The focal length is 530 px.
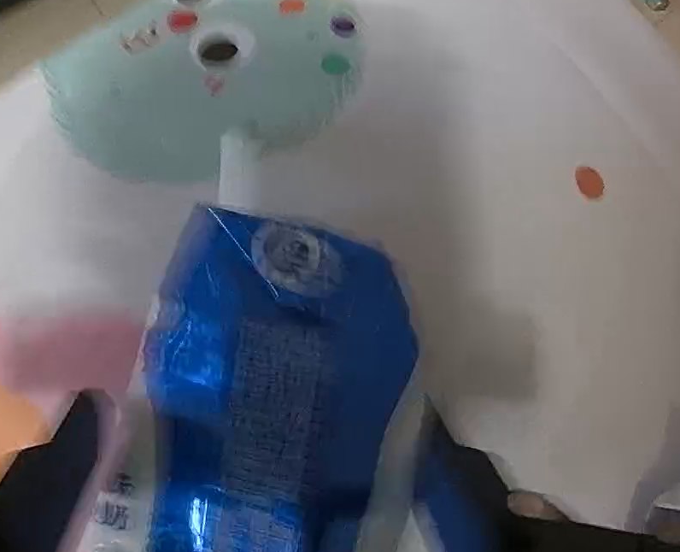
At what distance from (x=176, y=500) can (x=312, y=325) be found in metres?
0.046

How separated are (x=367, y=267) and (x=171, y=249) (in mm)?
65

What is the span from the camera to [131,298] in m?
0.145

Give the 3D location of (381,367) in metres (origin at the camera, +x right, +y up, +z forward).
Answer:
(0.009, -0.019, 0.111)

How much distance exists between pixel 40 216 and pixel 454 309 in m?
0.133

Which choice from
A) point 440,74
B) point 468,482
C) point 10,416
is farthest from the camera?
point 440,74

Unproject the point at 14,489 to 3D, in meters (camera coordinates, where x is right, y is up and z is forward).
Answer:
(-0.053, -0.037, 0.070)

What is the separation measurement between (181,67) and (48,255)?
7.8cm

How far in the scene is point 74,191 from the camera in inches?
5.90

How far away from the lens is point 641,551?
68mm

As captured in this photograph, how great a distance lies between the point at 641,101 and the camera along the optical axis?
7.54 inches

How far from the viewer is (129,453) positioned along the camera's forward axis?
0.102 metres

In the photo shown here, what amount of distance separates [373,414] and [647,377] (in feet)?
0.380

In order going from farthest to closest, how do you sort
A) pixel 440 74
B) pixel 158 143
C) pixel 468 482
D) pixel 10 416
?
pixel 440 74, pixel 158 143, pixel 10 416, pixel 468 482

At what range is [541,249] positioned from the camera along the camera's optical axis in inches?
6.53

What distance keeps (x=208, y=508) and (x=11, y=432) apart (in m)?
0.078

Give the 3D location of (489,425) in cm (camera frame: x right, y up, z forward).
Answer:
(4.6, -4.4, 15.0)

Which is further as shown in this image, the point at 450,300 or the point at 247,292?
the point at 450,300

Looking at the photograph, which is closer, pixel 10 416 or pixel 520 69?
pixel 10 416

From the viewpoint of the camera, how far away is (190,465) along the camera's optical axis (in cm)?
9.9

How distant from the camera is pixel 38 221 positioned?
5.74 inches

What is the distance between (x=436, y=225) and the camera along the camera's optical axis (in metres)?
0.163
